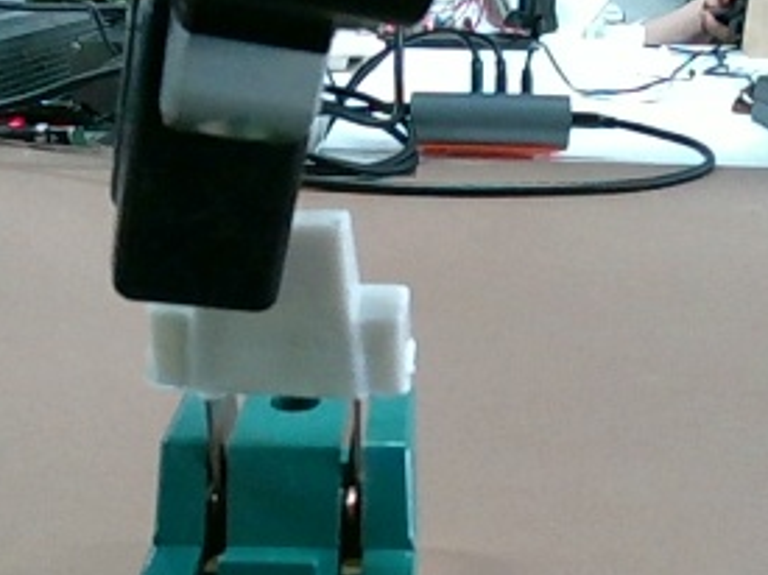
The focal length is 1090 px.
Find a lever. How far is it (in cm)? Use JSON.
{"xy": [333, 325], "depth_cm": 16.3}
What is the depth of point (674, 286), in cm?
40.3
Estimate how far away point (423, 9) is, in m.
0.125
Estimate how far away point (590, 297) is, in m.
0.389
